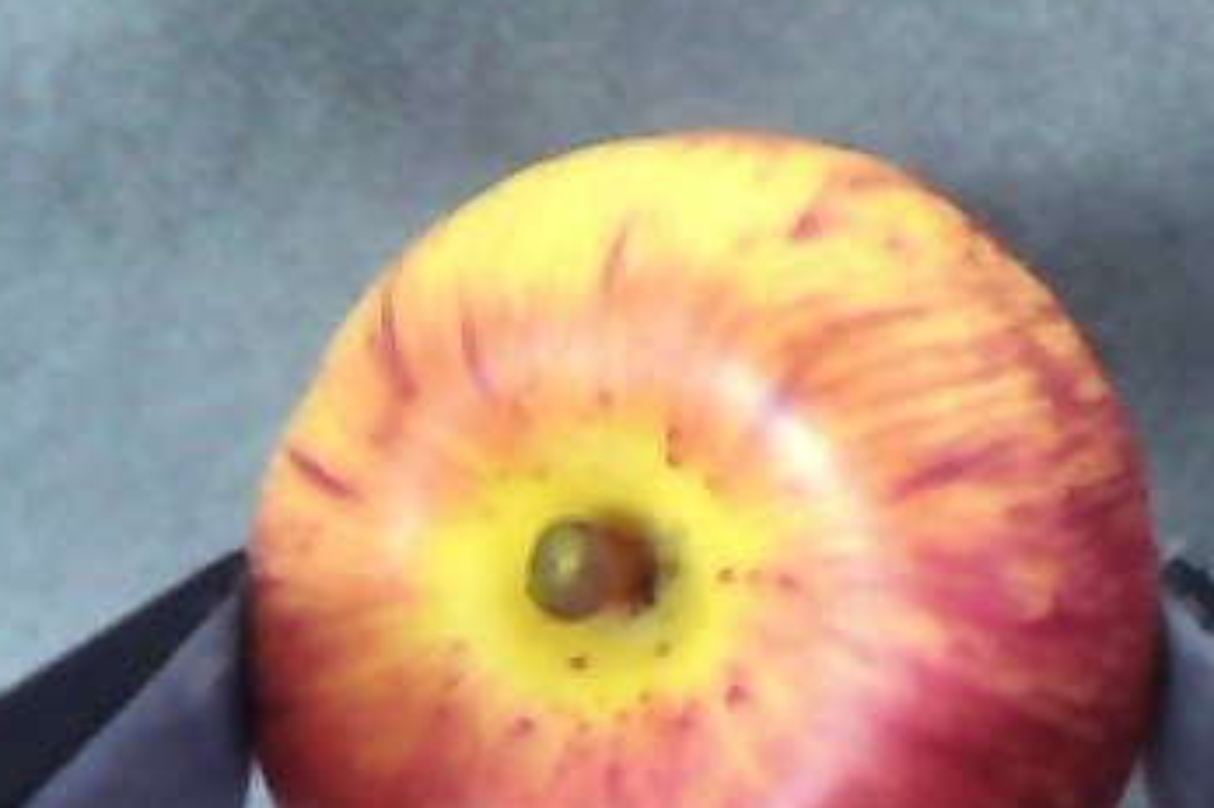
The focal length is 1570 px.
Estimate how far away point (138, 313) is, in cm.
17.8
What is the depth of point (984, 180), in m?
0.174
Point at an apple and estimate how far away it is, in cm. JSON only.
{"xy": [701, 554], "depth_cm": 11.6}
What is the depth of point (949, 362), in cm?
11.6
